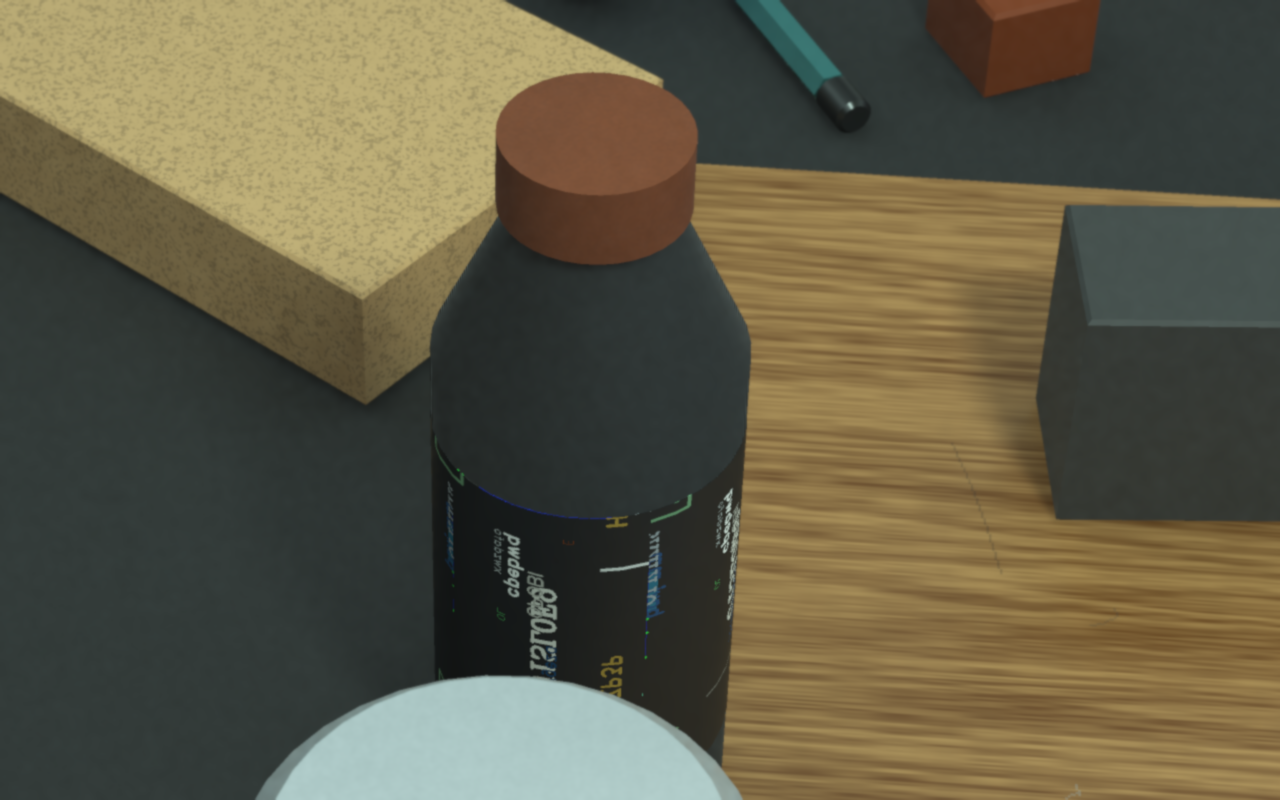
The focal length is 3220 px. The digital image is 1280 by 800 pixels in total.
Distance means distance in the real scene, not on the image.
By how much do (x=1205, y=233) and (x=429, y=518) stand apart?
0.511 feet

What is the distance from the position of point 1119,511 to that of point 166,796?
18.8cm

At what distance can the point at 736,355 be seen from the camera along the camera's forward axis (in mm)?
497

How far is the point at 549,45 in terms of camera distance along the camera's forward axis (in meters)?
0.676

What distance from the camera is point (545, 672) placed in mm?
519

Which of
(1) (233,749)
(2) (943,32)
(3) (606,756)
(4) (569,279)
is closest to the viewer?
(3) (606,756)

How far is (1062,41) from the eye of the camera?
715mm

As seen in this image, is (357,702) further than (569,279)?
Yes

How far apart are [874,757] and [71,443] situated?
0.562 ft

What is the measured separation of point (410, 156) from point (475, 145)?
0.044ft

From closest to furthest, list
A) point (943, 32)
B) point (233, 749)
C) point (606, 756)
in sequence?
point (606, 756) < point (233, 749) < point (943, 32)

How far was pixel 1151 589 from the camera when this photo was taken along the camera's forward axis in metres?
0.602

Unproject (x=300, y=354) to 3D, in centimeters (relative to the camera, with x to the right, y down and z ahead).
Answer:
(-6.7, -0.9, 63.7)

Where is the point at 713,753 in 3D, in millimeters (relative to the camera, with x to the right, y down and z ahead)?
(13, 61, 553)

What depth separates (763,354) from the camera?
64.8cm

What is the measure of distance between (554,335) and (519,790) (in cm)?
9.8

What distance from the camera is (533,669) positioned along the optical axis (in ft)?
1.702

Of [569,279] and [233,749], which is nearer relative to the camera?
[569,279]

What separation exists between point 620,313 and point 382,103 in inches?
7.57

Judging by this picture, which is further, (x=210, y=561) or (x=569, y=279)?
(x=210, y=561)

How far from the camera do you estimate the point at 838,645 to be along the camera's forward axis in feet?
1.930

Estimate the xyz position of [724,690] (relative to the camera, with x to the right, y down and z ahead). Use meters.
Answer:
(0.014, 0.049, 0.546)

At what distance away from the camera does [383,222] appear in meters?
0.630
